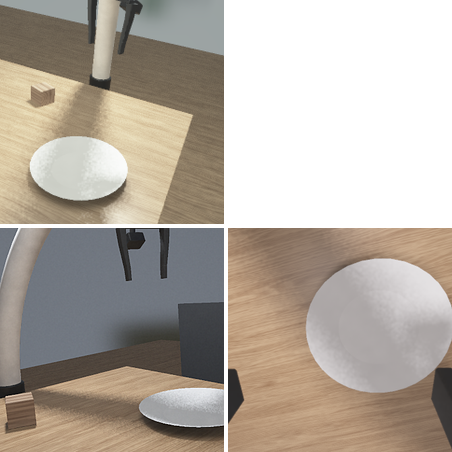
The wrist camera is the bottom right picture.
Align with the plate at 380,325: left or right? right
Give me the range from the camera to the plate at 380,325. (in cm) 38.7
